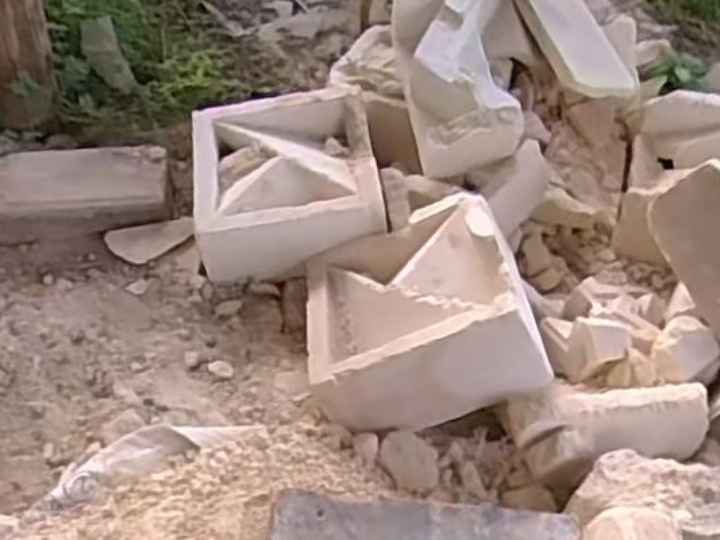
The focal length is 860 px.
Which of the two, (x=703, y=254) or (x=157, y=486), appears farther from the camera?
(x=703, y=254)

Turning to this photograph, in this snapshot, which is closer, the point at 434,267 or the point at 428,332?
the point at 428,332

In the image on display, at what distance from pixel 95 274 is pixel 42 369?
5.45 inches

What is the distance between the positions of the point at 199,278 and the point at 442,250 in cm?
27.4

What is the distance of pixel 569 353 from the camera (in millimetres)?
837

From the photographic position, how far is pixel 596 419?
760 mm

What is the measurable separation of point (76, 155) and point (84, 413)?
338 mm

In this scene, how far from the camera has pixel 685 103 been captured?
107.4cm

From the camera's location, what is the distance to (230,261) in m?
0.891

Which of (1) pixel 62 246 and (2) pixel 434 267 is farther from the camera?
(1) pixel 62 246

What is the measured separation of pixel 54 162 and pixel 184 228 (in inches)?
7.21

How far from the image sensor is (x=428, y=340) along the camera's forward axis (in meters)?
0.753

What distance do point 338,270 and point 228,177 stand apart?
17.5cm

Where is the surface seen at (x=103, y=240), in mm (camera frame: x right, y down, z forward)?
(-294, -33, 972)

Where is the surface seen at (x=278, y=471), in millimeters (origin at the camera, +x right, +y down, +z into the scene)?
(-70, 175, 741)

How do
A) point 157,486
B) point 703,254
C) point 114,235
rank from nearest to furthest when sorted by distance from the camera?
point 157,486 → point 703,254 → point 114,235

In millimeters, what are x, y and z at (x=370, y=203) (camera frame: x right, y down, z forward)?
(11, -69, 895)

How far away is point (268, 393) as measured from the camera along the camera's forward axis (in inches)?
33.05

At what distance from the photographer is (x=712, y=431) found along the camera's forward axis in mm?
816

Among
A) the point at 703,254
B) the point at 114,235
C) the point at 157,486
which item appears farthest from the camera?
the point at 114,235

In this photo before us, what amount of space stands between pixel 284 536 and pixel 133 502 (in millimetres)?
143

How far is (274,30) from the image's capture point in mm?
1363

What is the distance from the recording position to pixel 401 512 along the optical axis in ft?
2.269
